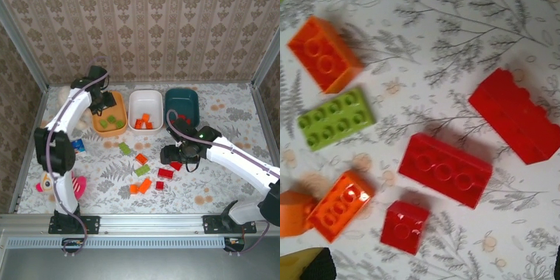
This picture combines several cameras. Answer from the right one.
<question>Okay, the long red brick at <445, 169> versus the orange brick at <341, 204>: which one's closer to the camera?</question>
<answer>The long red brick.</answer>
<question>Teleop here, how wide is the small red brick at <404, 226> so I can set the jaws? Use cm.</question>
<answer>3 cm.</answer>
